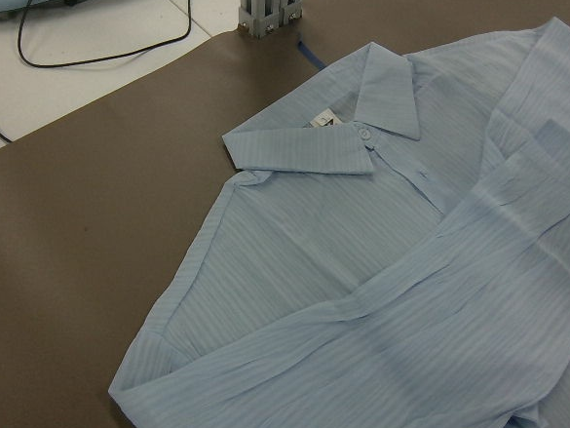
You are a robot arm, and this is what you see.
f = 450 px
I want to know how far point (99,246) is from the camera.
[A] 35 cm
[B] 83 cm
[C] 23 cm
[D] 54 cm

[A] 35 cm

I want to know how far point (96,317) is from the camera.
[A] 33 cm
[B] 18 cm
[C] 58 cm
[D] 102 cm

[A] 33 cm

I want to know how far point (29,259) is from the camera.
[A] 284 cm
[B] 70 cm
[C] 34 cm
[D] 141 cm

[C] 34 cm

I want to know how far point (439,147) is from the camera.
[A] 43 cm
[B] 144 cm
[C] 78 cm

[A] 43 cm

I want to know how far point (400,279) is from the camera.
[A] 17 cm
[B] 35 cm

[B] 35 cm

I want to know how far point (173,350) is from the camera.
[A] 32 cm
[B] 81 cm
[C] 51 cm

[A] 32 cm

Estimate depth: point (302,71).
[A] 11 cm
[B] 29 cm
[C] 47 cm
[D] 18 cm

[C] 47 cm

